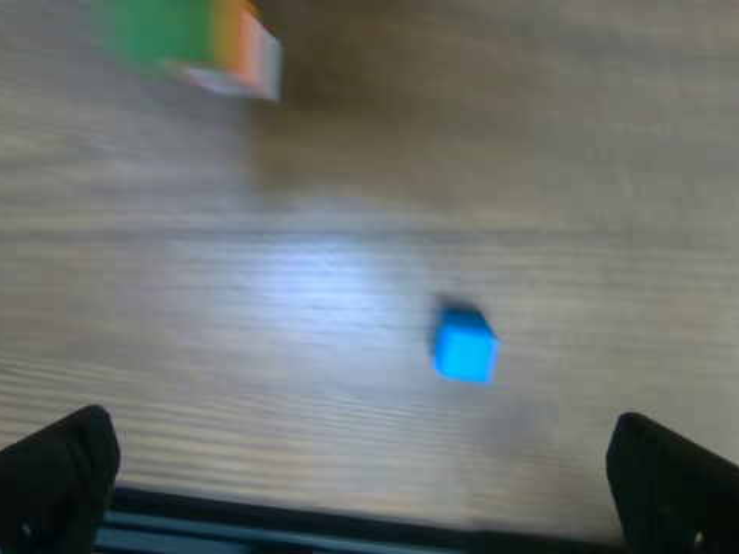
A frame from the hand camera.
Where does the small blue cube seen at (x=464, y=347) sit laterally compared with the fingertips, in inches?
right by 1.7 inches
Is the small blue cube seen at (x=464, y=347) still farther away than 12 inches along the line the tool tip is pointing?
no
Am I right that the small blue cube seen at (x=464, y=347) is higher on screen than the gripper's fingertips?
yes
